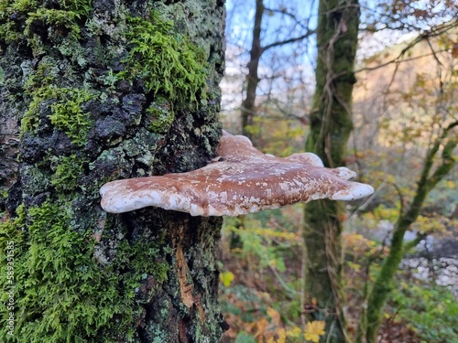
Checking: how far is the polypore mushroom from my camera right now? 0.265 meters
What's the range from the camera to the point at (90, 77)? 0.276 meters
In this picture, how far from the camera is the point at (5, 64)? 0.281 meters
